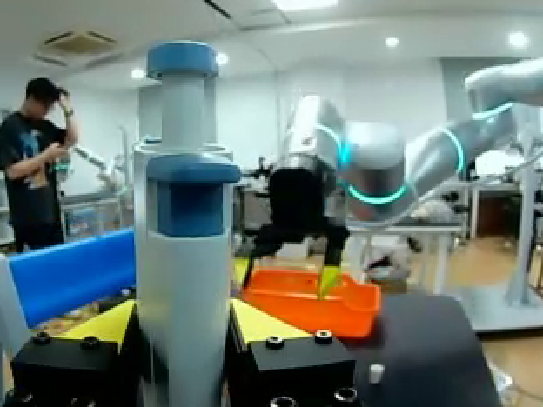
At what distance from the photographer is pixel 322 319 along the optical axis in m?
0.715

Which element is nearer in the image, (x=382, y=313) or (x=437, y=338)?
(x=437, y=338)

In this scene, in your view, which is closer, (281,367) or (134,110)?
(281,367)

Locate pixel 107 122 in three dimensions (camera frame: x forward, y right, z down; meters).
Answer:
(5.797, -2.801, -1.387)

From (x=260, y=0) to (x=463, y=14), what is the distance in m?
2.276

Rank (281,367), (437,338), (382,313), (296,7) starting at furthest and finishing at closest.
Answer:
(296,7) > (382,313) > (437,338) > (281,367)

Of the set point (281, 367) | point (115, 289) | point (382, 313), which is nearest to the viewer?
point (281, 367)

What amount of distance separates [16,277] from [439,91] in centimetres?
571.4

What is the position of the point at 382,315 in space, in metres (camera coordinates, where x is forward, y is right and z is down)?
(0.802, 0.263, 0.256)

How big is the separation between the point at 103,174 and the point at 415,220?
2386 millimetres

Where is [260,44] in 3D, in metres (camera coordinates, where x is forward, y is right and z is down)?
(4.334, -0.077, -1.973)

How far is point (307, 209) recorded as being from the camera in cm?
46.1

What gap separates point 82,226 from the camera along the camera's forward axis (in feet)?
17.273

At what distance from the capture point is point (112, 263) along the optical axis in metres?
0.393

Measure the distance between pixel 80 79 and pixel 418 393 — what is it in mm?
5930

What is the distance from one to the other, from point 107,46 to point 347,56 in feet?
10.904

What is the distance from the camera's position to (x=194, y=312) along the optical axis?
0.081 meters

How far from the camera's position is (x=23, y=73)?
4.103m

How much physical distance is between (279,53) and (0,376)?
4.977m

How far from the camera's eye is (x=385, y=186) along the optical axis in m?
0.579

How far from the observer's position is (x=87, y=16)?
2970mm

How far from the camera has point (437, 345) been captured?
0.644 m

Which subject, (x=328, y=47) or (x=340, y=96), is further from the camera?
(x=340, y=96)
